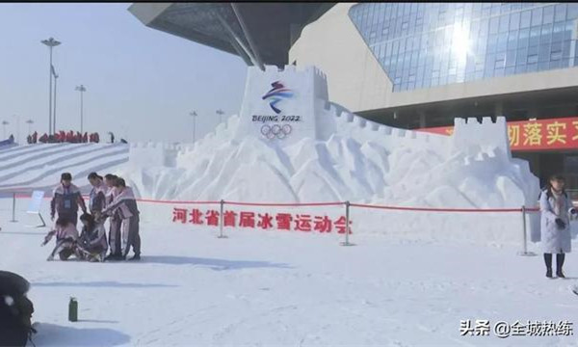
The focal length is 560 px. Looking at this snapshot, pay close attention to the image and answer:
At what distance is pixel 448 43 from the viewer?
32.8 metres

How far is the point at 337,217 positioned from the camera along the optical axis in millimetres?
12359

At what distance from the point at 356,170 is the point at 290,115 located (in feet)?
9.10

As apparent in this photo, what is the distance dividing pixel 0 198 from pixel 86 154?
8.37 meters

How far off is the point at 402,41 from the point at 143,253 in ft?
95.6

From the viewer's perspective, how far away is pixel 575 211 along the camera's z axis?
28.5 ft

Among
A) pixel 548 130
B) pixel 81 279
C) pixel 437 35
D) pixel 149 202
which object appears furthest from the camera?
pixel 437 35

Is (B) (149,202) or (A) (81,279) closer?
(A) (81,279)

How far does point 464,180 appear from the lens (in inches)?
507

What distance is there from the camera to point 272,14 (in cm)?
5291

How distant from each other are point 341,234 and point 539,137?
55.2ft

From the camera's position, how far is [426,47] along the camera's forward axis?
33.9 meters

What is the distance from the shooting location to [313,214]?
500 inches

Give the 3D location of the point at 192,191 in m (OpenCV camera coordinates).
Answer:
(-2.68, 0.49, 15.44)

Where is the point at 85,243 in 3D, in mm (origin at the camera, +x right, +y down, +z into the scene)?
(-3025, 1037, 8281)

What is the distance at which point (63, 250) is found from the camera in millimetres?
8352

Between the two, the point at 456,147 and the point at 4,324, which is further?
the point at 456,147

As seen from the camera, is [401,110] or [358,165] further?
[401,110]

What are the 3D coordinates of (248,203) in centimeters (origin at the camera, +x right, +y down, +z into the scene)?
(-98, 73, 1340)

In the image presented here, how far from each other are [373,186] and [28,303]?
10492 millimetres

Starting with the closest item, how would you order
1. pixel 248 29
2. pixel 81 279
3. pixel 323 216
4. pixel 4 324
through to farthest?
pixel 4 324 → pixel 81 279 → pixel 323 216 → pixel 248 29

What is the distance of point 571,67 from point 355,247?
22445 mm

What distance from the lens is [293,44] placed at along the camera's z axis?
51.2 metres
